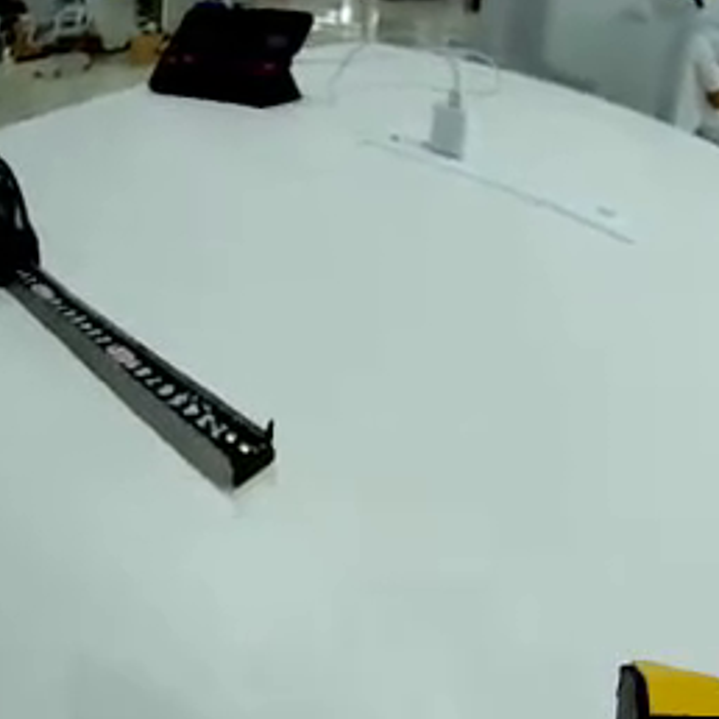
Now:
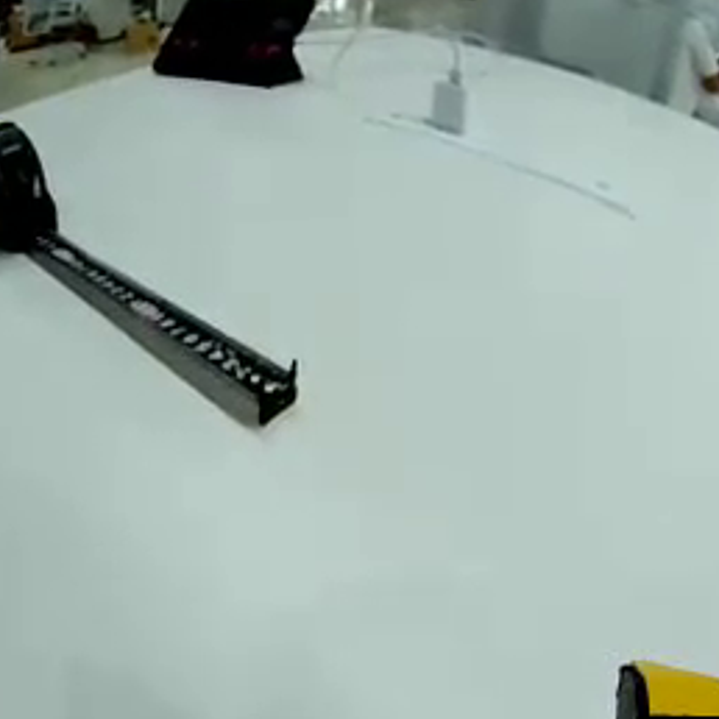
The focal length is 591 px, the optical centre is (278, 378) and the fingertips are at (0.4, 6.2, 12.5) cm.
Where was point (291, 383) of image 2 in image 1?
[267, 443]
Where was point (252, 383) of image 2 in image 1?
[227, 442]
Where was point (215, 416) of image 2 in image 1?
[190, 476]
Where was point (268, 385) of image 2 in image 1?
[244, 446]
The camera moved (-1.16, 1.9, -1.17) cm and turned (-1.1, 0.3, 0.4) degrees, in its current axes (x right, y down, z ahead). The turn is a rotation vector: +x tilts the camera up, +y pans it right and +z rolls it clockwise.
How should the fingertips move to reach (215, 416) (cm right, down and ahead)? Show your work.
Match in image 1: (190, 476)
Lens distortion: small
Corrected for the turn = (190, 476) rotated by (1.1, -0.3, -0.4) degrees = (188, 465)
Shift in y = 465 - 416 = 49 px
Pixels from centre = 465 - 378 = 87 px
Depth = (focal length * move down - pixels from centre * move ahead) / shift = (591 * 1.9 - 87 * (-1.17)) / 49 = (1122.9 - (-101.79)) / 49 = 1224.69 / 49 = 25.0 cm
Right of the camera = (x - centre x) * depth / focal length = (215 - 278) * 25.0 / 591 = -2.7 cm
Down from the camera = (y - centre y) * depth / focal length = (416 - 378) * 25.0 / 591 = 1.6 cm
From the fingertips = (right, down, depth) - fingertips = (-2.7, 1.6, 25.0) - (0.4, 6.2, 12.5) = (-3.1, -4.6, 12.5) cm
Between the fingers? no
